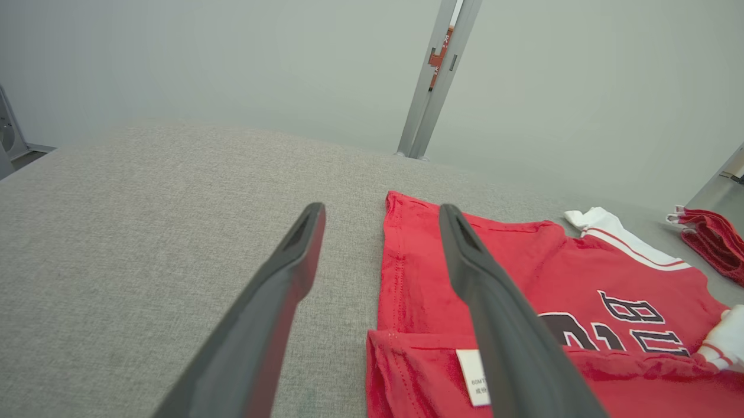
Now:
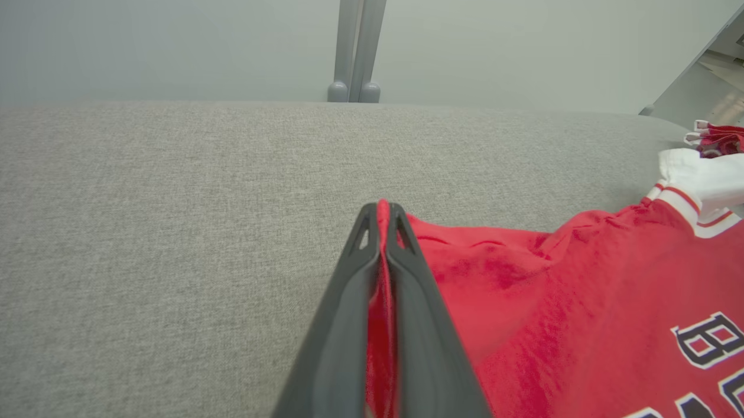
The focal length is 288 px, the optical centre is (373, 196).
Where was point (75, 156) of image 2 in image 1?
[271, 149]
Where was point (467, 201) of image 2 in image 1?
[477, 211]
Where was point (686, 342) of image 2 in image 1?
[611, 304]
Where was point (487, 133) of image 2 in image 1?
[500, 186]
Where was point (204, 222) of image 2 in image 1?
[335, 186]
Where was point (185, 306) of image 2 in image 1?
[327, 212]
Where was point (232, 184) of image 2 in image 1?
[348, 175]
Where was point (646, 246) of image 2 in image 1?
[596, 256]
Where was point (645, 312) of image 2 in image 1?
[583, 283]
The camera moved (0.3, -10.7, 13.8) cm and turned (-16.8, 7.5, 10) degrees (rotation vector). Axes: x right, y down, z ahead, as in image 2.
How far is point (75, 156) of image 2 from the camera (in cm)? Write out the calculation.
In image 1: (271, 149)
Lens distortion: too large to triangulate
Depth by eye: about 18.1 cm
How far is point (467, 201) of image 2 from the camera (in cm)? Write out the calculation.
In image 1: (477, 211)
Lens distortion: small
Without the rotation = (477, 211) rotated by (16.8, -7.5, -10) degrees = (433, 111)
Disparity in y = 111 - 201 = -90 px
Pixels from centre = 111 - 196 = -85 px
Depth = (focal length * move down - pixels from centre * move ahead) / disparity = (288 * (-10.7) - (-85) * 13.8) / (-90) = (-3081.6 - (-1173)) / (-90) = -1908.6 / (-90) = 21.2 cm
